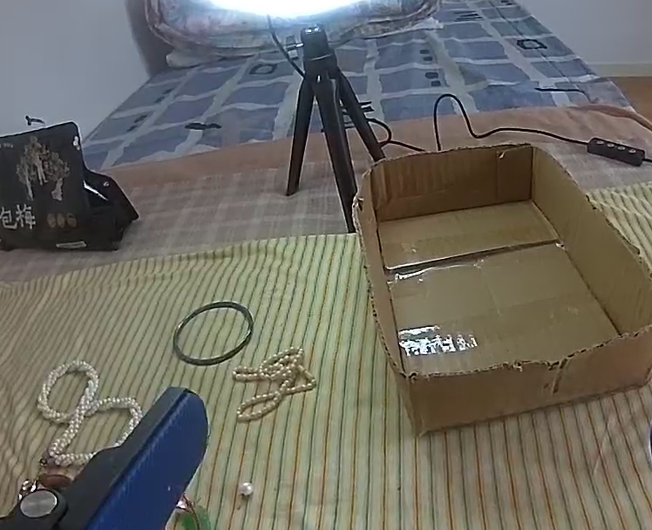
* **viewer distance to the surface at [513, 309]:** 380 millimetres
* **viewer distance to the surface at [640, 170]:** 508 millimetres
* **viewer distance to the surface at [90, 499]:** 73 millimetres
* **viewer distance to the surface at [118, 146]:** 885 millimetres
